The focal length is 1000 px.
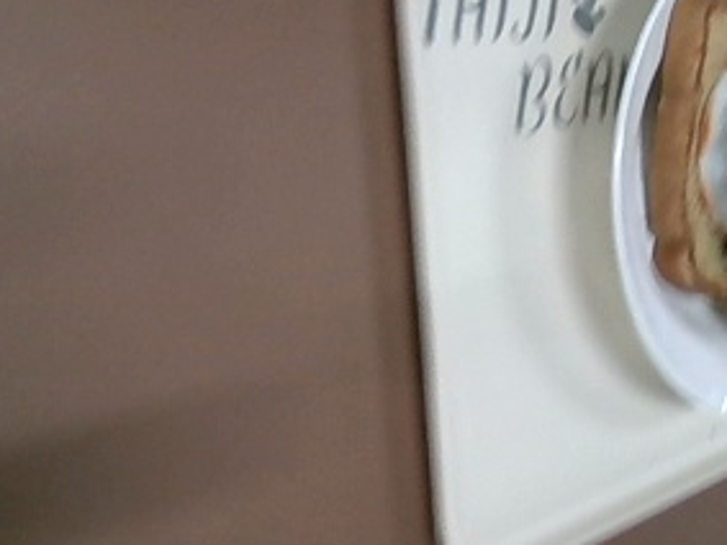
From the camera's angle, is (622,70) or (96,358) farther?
(622,70)

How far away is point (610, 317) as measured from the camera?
0.449 metres

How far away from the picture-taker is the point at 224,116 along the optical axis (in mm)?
322

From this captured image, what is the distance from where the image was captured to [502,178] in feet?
1.312

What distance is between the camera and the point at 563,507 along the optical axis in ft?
1.450

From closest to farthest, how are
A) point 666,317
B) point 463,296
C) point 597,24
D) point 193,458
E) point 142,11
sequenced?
1. point 142,11
2. point 193,458
3. point 463,296
4. point 597,24
5. point 666,317

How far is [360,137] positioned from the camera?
0.356 meters

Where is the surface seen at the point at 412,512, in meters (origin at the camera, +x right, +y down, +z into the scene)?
(0.019, 0.093, 0.391)

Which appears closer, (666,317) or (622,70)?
(622,70)

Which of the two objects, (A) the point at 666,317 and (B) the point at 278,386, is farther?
(A) the point at 666,317

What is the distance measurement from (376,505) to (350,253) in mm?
97

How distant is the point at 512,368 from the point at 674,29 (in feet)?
0.512

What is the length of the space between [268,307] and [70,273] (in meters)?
0.071

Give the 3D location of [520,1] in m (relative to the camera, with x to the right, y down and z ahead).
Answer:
(0.063, -0.109, 0.394)

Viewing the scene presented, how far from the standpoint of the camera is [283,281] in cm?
34.3

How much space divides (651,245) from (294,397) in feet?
0.636

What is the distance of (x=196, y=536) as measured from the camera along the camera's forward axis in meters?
0.334

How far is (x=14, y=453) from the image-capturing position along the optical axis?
294 mm

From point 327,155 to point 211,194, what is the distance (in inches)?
1.85

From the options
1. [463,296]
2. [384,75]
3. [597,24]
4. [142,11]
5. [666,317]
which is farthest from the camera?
[666,317]

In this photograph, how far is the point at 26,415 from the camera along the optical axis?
0.295 meters

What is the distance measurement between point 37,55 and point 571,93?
0.227m

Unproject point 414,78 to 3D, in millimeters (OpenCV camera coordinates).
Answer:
(19, -72, 366)
